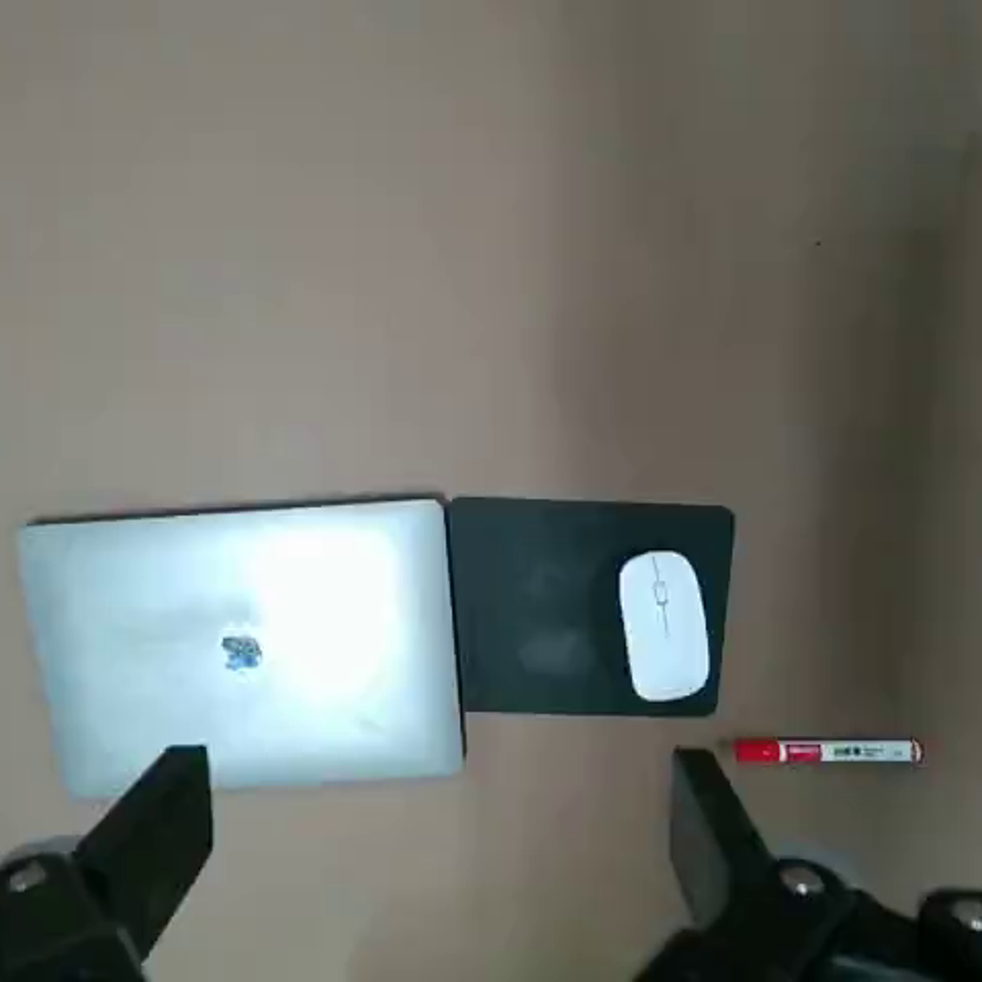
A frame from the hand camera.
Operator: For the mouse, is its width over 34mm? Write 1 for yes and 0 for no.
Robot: 1
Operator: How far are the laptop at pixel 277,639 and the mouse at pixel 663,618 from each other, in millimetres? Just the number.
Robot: 278
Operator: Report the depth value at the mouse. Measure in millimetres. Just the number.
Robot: 562
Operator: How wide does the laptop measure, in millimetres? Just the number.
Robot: 208
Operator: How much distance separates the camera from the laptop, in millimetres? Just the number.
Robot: 576
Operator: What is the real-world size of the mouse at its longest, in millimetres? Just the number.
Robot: 111
